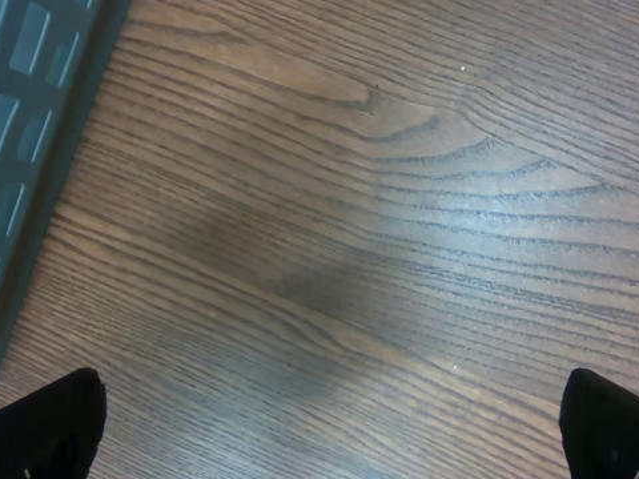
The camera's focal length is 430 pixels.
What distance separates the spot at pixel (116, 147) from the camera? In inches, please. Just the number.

9.6

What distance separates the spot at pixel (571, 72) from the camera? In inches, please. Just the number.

8.7

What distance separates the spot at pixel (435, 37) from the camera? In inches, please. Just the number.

8.9

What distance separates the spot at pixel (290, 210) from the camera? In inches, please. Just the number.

9.4

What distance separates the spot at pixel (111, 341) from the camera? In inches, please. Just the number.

9.9

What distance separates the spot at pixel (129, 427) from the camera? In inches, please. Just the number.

10.0

